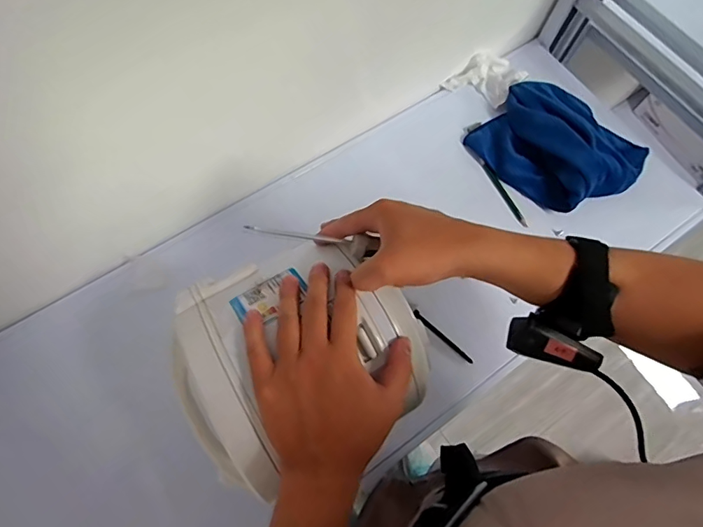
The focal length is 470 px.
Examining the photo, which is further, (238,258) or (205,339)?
(238,258)

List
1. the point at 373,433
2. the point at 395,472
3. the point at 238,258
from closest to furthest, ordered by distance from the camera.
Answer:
the point at 373,433, the point at 238,258, the point at 395,472

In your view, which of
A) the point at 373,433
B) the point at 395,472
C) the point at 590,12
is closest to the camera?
the point at 373,433

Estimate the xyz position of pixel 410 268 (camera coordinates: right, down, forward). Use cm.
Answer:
(4.7, 0.4, 37.3)

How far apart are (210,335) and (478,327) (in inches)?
14.20

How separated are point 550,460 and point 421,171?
432 millimetres

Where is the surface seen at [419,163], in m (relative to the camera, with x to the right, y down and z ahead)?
(0.107, -0.159, 0.738)

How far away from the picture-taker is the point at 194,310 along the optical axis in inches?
17.01

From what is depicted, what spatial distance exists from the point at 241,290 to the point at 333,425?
0.498 ft

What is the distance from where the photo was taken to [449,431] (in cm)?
150.1

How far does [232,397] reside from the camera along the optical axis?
383mm

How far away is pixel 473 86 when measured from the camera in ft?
2.560

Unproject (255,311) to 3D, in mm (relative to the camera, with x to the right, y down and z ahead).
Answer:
(-83, 41, 407)

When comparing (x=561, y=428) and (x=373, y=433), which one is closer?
(x=373, y=433)

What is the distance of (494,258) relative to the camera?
0.366m

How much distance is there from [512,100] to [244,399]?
0.618m

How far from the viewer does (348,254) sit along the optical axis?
44.4cm

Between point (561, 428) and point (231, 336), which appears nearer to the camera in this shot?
point (231, 336)

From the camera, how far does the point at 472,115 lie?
0.763 metres

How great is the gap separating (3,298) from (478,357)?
589mm

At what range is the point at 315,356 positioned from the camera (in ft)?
1.215

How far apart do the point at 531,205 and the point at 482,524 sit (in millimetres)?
481

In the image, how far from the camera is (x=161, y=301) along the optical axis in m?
0.597
